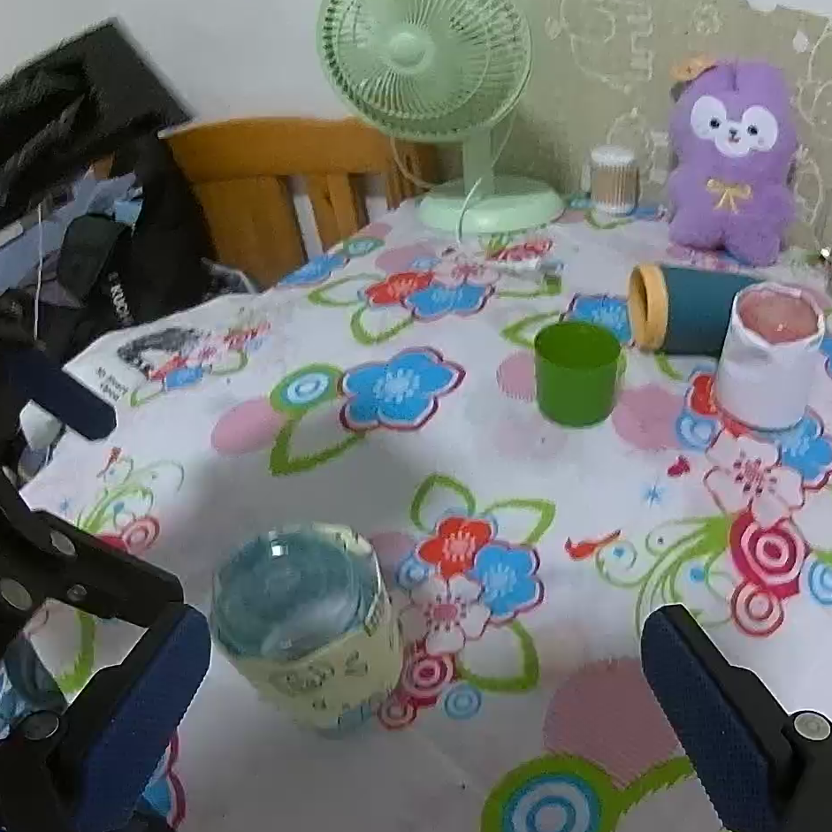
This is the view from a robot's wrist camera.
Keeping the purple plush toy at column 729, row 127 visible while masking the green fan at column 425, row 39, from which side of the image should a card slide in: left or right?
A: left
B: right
A
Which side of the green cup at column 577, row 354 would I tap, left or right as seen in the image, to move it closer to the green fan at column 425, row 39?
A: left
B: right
B
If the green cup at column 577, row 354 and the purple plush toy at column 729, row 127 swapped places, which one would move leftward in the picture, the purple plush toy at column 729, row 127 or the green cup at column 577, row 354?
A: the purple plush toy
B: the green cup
A
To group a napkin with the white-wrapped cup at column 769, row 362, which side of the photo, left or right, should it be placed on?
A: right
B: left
A
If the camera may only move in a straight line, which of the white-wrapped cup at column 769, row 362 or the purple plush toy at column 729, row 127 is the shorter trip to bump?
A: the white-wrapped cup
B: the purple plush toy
A
